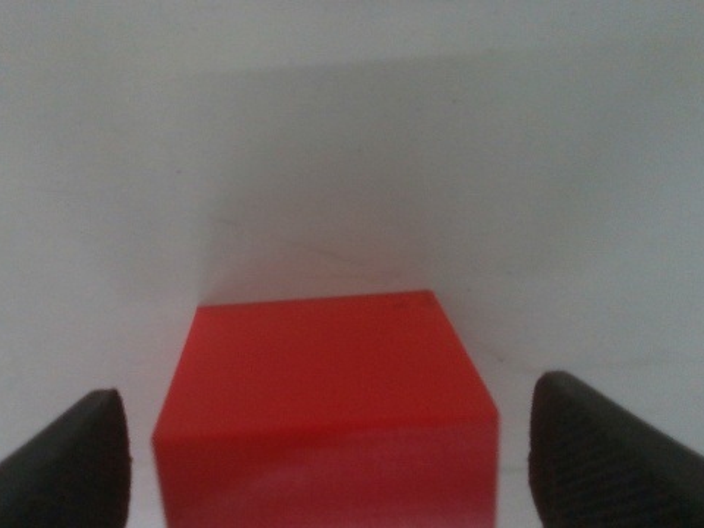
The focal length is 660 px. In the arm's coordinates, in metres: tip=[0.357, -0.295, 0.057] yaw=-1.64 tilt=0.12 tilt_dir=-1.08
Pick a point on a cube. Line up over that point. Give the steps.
Cube: pixel (326, 404)
Spot straight below the gripper: (337, 437)
Offset right in the picture ≈ -0.003 m
Offset up in the picture ≈ 0.014 m
Picture right, in the arm's axes = (cos(yaw), sin(yaw)) = (cos(-1.64), sin(-1.64)) = (-0.069, -0.998)
Picture up, in the arm's axes = (-sin(yaw), cos(yaw)) = (0.998, -0.069)
Move = offset right × picture right + offset up × picture up = -0.003 × (-0.069, -0.998) + 0.014 × (0.998, -0.069) = (0.014, 0.002) m
Target = tip + move = (0.357, -0.295) + (0.014, 0.002) = (0.371, -0.293) m
Length of the move = √(0.014² + 0.002²) = 0.014 m
Lined up to begin with (within 0.02 m)? 0.014 < 0.02, so yes
